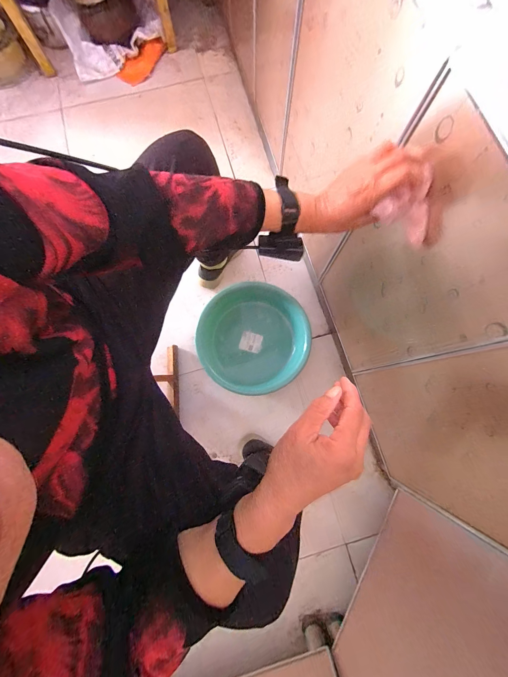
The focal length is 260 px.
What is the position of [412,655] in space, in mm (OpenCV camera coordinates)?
(383, 766, 638)

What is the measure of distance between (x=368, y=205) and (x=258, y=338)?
1.932 feet

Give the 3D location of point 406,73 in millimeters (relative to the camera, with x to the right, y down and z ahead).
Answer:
(194, -337, 336)

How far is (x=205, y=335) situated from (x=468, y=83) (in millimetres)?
711

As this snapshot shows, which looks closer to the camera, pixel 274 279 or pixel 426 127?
pixel 426 127

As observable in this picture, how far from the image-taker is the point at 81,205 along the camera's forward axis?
8.98 inches

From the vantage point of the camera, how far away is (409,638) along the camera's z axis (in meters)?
0.68

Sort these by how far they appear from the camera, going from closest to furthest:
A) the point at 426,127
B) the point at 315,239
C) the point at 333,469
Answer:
the point at 333,469 < the point at 426,127 < the point at 315,239

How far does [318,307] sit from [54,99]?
1480 millimetres

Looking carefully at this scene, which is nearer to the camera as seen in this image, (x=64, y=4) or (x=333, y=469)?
(x=333, y=469)

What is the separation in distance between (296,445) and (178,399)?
67.8 centimetres

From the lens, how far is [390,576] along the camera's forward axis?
89.7 cm

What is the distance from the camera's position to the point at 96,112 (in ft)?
3.93

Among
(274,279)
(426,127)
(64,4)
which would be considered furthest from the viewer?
(64,4)

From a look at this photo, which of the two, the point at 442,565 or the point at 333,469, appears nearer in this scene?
the point at 333,469

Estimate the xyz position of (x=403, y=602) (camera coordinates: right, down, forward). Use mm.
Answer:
(444, 788, 787)

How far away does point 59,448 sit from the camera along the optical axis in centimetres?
25.4

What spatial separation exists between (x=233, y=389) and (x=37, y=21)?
1.77 m

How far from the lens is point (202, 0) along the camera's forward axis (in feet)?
4.50

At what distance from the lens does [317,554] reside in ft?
2.59

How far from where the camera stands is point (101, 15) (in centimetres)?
112.6

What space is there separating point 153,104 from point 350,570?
1919mm

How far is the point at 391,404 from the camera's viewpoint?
0.85 m
